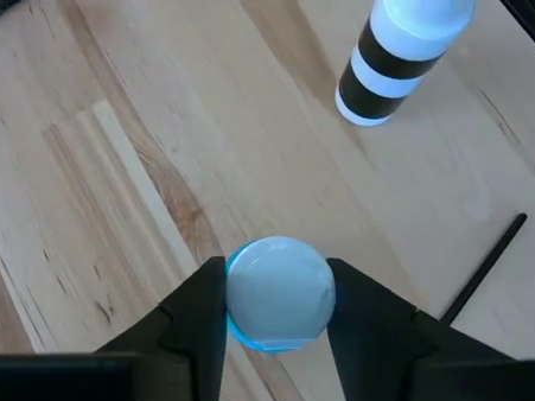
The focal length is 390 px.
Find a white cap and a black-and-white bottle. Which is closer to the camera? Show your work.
White cap: pixel (278, 294), depth ≈ 8.8 cm
Black-and-white bottle: pixel (400, 59), depth ≈ 14.9 cm
Depths: 8.8 < 14.9
Answer: white cap
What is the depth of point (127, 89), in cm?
21.1
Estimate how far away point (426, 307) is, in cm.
18.5
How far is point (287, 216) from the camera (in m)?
0.196
